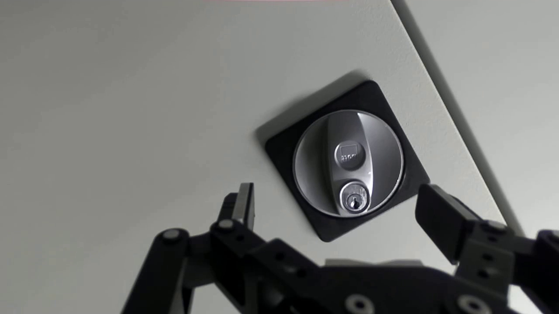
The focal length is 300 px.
the depth at the spot at (418, 126)? Answer in cm.
approx. 20.3 centimetres

I need to know if the spot at (111, 64) is closer than 10 centimetres to the camera. (yes/no)
no

Between the spot at (145, 291) and the spot at (228, 110), how far is it? Answer in cm.
approx. 13.9 centimetres

How far apart, point to point, are the spot at (111, 64) and the spot at (283, 25)? Answer in cm.
approx. 11.7 centimetres

